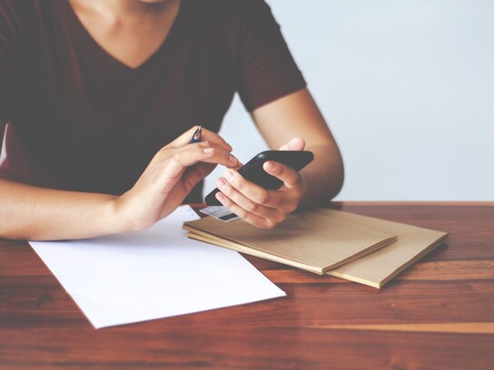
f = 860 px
Give an estimate of the distance between the credit card at 220,213 and the black smartphone at 261,175.
A. 121 millimetres B. 65 millimetres

A. 121 millimetres

Which spans more at its longest, the brown notebook at 296,239 or the black smartphone at 261,175?
A. the black smartphone B. the brown notebook

B. the brown notebook

Can you measure the white paper sheet at 152,273 to the brown notebook at 296,239?
A. 366 millimetres B. 174 millimetres

B. 174 millimetres

How much distance separates the camera from the brown notebook at 296,239?
A. 1790 millimetres B. 972 millimetres

B. 972 millimetres

